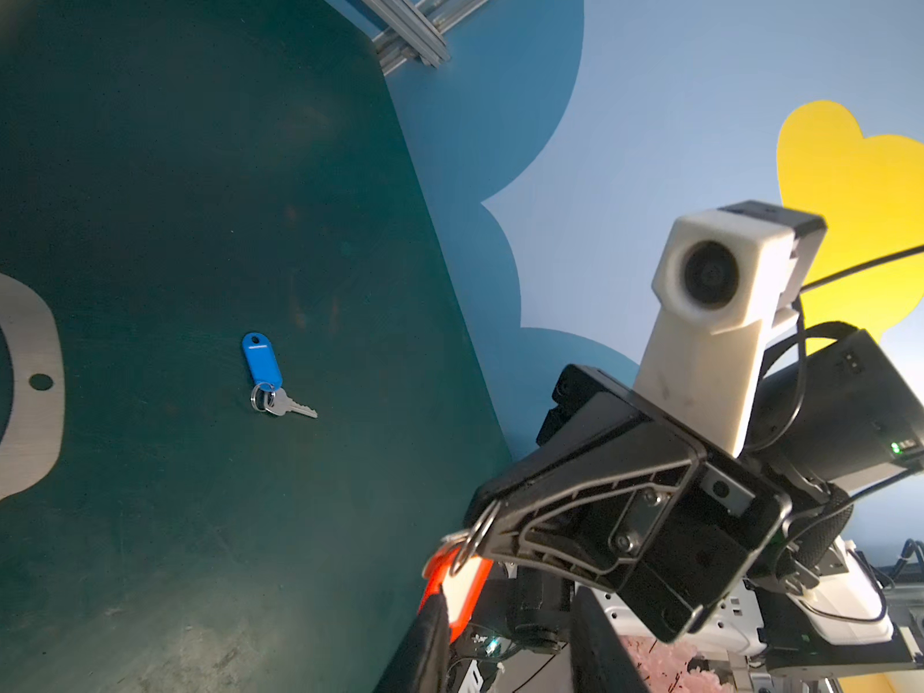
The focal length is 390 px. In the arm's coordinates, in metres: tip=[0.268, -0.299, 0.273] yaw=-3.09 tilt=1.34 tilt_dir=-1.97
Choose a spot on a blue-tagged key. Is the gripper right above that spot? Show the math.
Blue-tagged key: at (267, 374)
Spot straight below the gripper: (48, 647)
Offset right in the image ≈ 0.043 m
Offset up in the image ≈ 0.179 m
Image right, in the arm's axes = (cos(yaw), sin(yaw)) = (cos(-3.09), sin(-3.09)) = (-0.999, -0.052)
Image up, in the arm's axes = (-sin(yaw), cos(yaw)) = (0.052, -0.999)
Move = offset right × image right + offset up × image up = 0.043 × (-0.999, -0.052) + 0.179 × (0.052, -0.999) = (-0.034, -0.181) m
Goal = tip + move = (0.268, -0.299) + (-0.034, -0.181) = (0.234, -0.480) m
Distance to move = √((-0.034)² + (-0.181)²) = 0.184 m
Lined up (within 0.02 m)? 0.184 ≥ 0.02, so no
